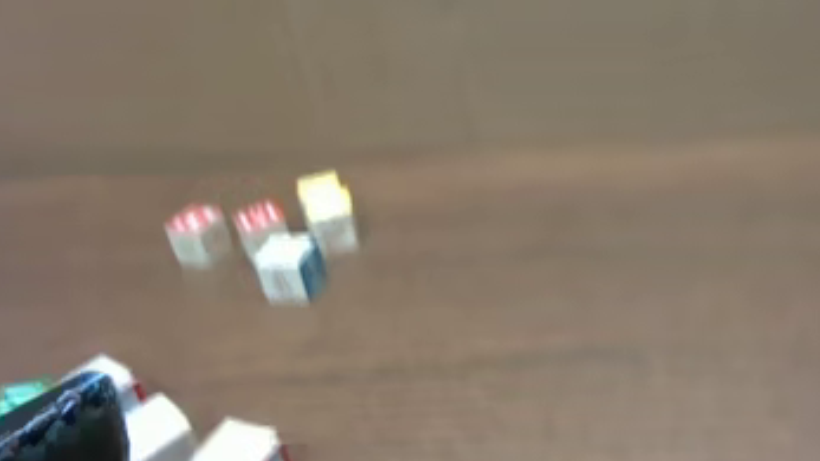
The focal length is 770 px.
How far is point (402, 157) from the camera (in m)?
0.683
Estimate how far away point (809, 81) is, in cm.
58.8
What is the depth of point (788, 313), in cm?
41.3
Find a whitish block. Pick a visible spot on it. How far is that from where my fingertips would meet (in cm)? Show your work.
Where the fingertips would meet: at (487, 415), depth ≈ 9.5 cm
Whitish block: at (199, 228), depth ≈ 54.8 cm
Ahead = object depth - fingertip depth = 54.8 - 9.5 = 45.3 cm
Right of the fingertips ≈ -20.7 cm
Down from the fingertips ≈ 3.3 cm
Straight-line distance = √(ahead² + right² + down²) = √(45.3² + (-20.7)² + 3.3²) = 49.9 cm
